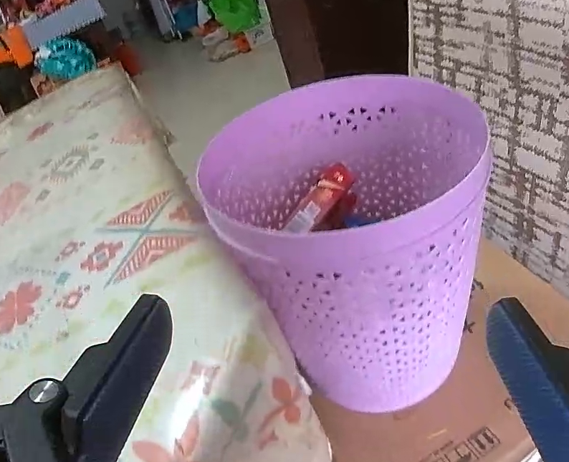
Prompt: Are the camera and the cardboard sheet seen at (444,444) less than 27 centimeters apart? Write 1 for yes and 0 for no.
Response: 0

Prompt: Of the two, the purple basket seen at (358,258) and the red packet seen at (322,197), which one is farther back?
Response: The red packet.

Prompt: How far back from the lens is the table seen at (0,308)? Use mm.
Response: About 303 millimeters.

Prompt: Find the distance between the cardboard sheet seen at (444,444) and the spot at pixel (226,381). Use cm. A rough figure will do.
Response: About 26 centimeters.

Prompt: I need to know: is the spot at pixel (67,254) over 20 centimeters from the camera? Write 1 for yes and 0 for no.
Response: 1

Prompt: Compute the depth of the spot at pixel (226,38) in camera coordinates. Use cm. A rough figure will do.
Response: About 303 centimeters.

